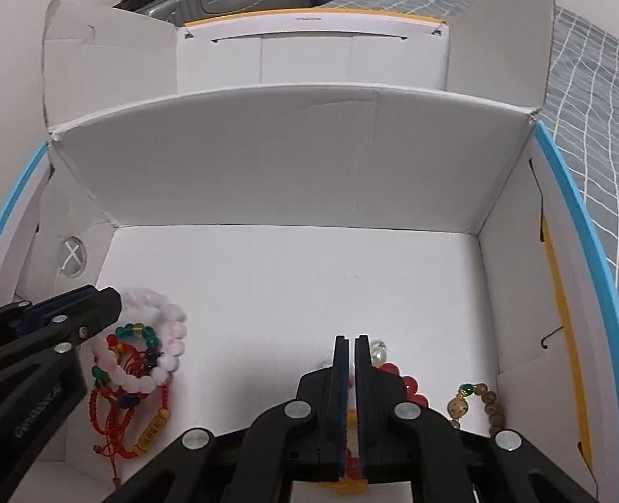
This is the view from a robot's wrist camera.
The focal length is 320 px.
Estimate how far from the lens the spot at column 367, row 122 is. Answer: 16.7 cm
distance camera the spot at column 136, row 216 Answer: 25.8 cm
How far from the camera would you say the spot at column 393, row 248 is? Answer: 23.5 cm
